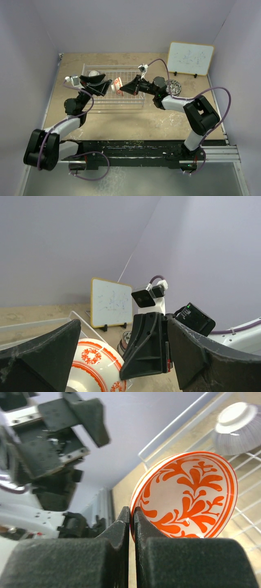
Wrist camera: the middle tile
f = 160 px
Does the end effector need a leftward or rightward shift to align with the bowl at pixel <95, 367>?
left
